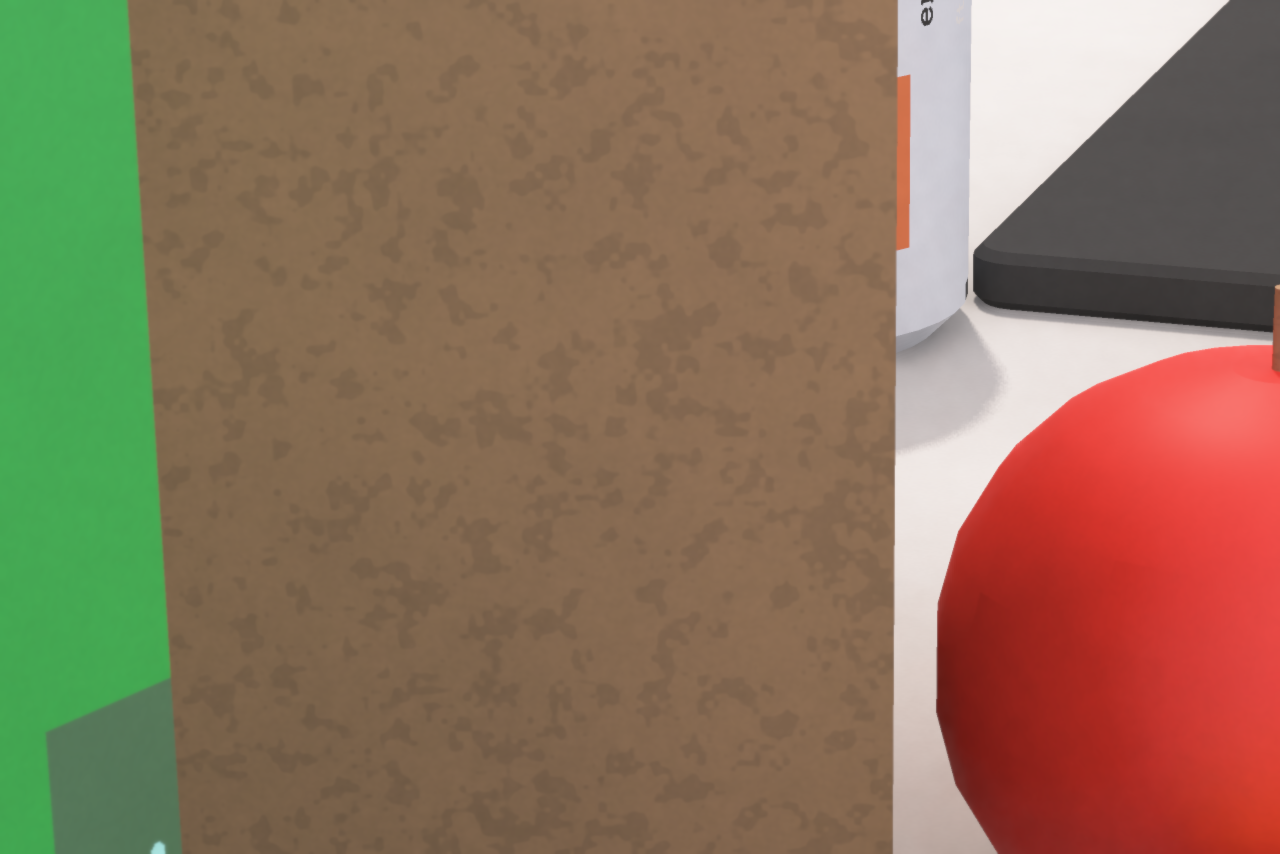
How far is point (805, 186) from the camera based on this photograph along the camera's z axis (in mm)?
343

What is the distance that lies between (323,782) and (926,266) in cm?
33.2

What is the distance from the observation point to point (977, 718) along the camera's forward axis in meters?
0.418

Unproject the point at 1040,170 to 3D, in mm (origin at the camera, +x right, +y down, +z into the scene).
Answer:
(93, -60, 819)

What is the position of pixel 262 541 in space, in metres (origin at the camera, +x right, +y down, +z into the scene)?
(-0.038, 0.012, 0.356)

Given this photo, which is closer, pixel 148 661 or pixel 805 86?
pixel 148 661

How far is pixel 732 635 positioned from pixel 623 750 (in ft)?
0.056

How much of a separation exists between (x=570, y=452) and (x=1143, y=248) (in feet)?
1.232

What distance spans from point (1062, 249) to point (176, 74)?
392 millimetres

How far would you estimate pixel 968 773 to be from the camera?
424 millimetres

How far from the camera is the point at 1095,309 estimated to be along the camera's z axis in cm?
70.4

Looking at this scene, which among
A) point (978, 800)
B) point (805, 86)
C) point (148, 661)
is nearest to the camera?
point (148, 661)

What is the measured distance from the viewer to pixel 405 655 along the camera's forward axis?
1.180 feet

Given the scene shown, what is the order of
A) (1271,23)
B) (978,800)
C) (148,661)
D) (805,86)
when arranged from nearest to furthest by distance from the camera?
(148,661) < (805,86) < (978,800) < (1271,23)

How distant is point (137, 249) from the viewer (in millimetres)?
282

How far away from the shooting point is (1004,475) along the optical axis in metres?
0.428

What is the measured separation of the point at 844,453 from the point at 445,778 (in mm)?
54

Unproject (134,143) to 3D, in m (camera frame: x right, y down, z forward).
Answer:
(-0.040, -0.023, 0.279)

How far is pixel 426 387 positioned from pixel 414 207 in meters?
0.019

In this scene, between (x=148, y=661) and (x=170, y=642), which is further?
(x=170, y=642)

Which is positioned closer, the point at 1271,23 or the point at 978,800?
the point at 978,800

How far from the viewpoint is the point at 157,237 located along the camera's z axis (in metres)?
0.346

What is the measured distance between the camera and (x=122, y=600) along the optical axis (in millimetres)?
288
